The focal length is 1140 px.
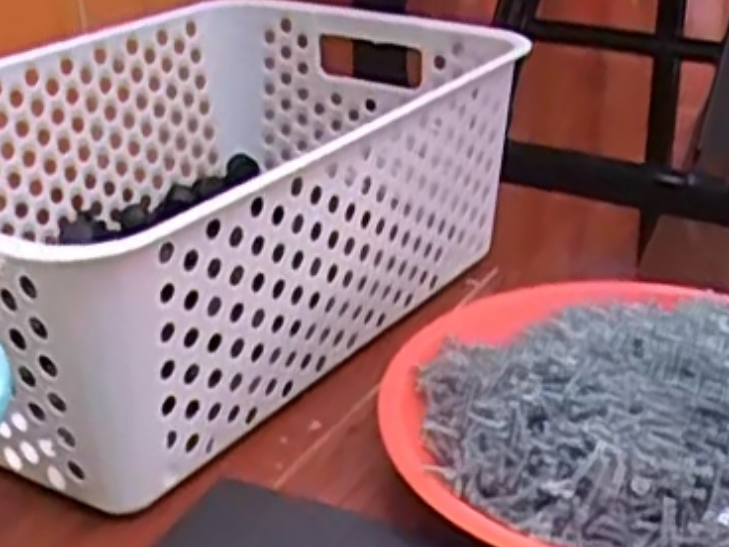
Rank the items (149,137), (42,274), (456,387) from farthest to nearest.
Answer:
(149,137), (456,387), (42,274)

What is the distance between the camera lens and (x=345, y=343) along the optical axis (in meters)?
0.483

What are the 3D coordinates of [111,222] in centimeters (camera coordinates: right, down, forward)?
(-13.0, -2.6, 58.8)

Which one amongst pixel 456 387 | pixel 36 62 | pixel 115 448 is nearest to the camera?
pixel 115 448

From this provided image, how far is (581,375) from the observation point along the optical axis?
399 millimetres

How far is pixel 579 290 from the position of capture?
1.622 ft

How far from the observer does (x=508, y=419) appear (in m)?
0.392

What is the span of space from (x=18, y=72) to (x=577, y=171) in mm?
391

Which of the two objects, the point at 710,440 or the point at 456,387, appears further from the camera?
the point at 456,387

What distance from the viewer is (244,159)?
0.634 m

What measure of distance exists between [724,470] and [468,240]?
210 mm

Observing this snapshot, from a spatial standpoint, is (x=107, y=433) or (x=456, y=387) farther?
(x=456, y=387)

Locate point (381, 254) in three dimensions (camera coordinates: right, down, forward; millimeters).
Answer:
(7, -8, 482)

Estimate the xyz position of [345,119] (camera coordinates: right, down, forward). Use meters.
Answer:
(-0.010, -0.084, 0.624)

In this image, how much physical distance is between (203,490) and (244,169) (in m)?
0.262

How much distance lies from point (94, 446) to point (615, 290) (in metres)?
0.236

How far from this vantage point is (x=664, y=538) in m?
0.365

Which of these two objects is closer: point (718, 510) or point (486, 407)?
point (718, 510)

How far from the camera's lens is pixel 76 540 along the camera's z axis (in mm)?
398

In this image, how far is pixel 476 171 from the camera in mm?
536

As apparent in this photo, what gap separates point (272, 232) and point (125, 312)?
0.214ft

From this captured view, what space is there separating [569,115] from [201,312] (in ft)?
3.369

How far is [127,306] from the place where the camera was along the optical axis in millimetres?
367
